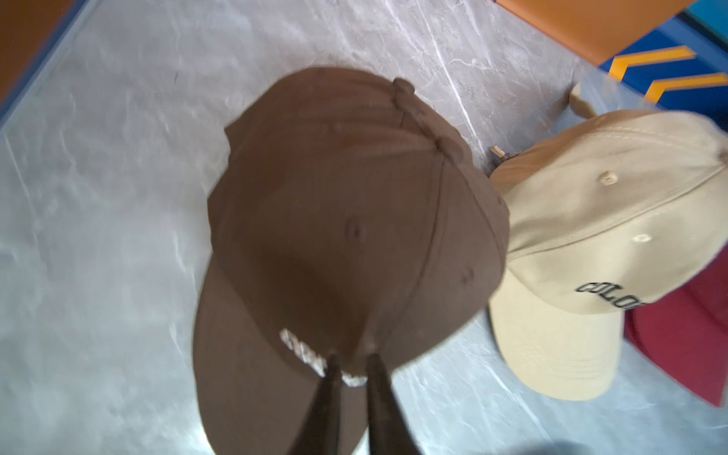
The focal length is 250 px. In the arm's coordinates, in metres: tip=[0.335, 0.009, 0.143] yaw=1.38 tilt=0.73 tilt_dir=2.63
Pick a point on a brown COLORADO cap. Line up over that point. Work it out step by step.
Brown COLORADO cap: at (360, 218)
Where the gripper would land: (315, 319)
Gap right in the picture ≈ 0.002 m
Gap up in the picture ≈ 0.053 m
Picture right, in the arm's axes = (cos(yaw), sin(yaw)) = (cos(1.38), sin(1.38)) = (0.190, 0.982)
Picture up, in the arm's axes = (-sin(yaw), cos(yaw)) = (-0.982, 0.190)
Move = gap right * picture right + gap up * picture up = 0.002 * (0.190, 0.982) + 0.053 * (-0.982, 0.190) = (-0.052, 0.012) m
Goal = tip + move = (0.335, 0.009) + (-0.052, 0.012) = (0.283, 0.021) m
Length of the move = sqrt((-0.052)^2 + 0.012^2) = 0.053 m
Lined up before the move (within 0.02 m)? 0.053 >= 0.02, so no
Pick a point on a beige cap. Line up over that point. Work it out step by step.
Beige cap: at (612, 193)
Where the gripper would land: (315, 319)
Gap right in the picture ≈ 0.196 m
Gap up in the picture ≈ 0.087 m
Picture right, in the arm's axes = (cos(yaw), sin(yaw)) = (cos(1.38), sin(1.38)) = (0.190, 0.982)
Picture up, in the arm's axes = (-sin(yaw), cos(yaw)) = (-0.982, 0.190)
Move = gap right * picture right + gap up * picture up = 0.196 * (0.190, 0.982) + 0.087 * (-0.982, 0.190) = (-0.048, 0.209) m
Goal = tip + move = (0.335, 0.009) + (-0.048, 0.209) = (0.287, 0.218) m
Length of the move = sqrt((-0.048)^2 + 0.209^2) = 0.214 m
Lined up before the move (within 0.02 m)? 0.214 >= 0.02, so no
